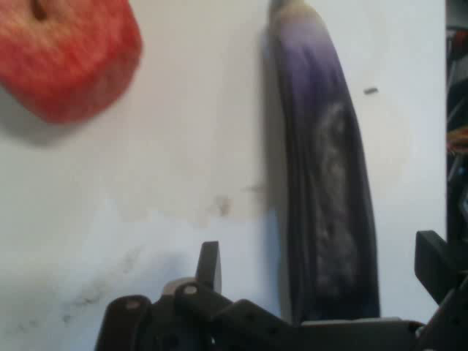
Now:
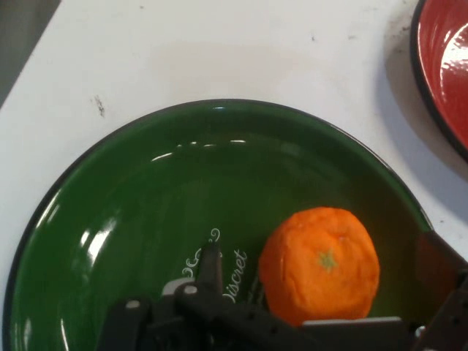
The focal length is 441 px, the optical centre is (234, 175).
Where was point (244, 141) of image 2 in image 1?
out of view
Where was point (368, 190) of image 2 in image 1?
out of view
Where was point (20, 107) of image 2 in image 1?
out of view
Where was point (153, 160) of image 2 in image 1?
out of view
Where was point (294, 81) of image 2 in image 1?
out of view
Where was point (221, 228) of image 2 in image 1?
out of view
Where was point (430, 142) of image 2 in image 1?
out of view
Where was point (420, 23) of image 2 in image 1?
out of view
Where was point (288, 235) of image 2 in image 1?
out of view
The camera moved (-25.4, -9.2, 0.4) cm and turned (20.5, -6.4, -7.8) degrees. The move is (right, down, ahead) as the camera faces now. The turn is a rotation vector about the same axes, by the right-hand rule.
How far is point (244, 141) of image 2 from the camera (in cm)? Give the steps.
Same point in image 1: out of view, so can't triangulate
Depth by eye ~ 27.7 cm
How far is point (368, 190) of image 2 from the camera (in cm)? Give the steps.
Same point in image 1: out of view, so can't triangulate
Depth by eye ~ 25.9 cm
